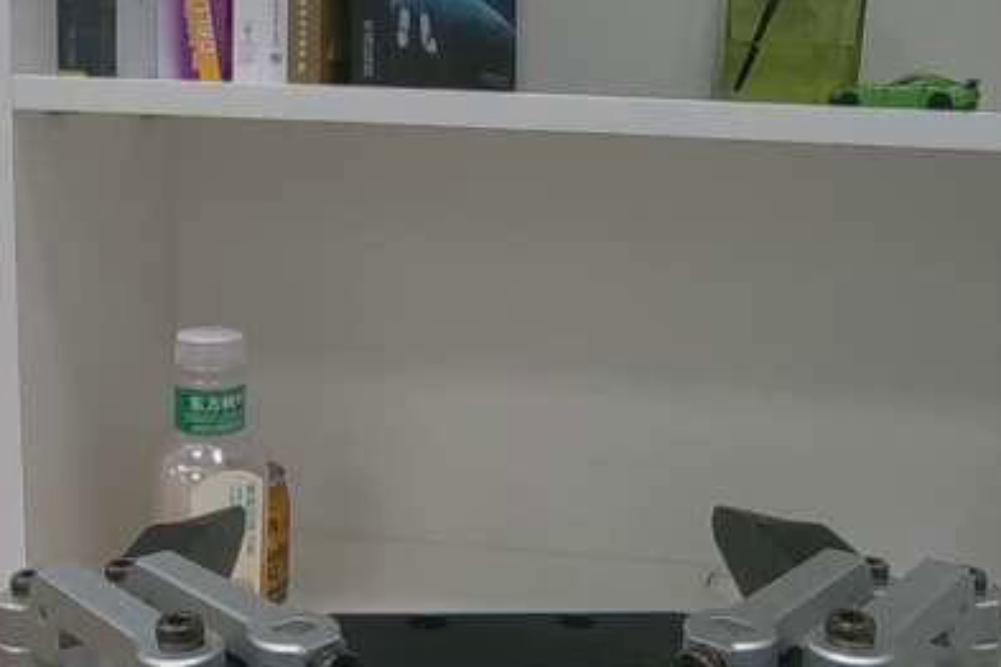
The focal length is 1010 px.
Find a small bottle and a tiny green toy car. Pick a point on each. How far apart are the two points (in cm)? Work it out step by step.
Small bottle: pixel (795, 26), depth: about 66.8 cm
Tiny green toy car: pixel (920, 90), depth: about 55.9 cm
Difference in the image plane: about 7.2 cm
Depth difference = 66.8 - 55.9 = 10.9 cm
Distance = sqrt(difference in the image plane^2 + depth difference^2) = sqrt(7.2^2 + 10.9^2) = 13.1 cm
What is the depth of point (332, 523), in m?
0.802
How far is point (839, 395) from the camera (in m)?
0.743
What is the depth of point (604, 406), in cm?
76.3
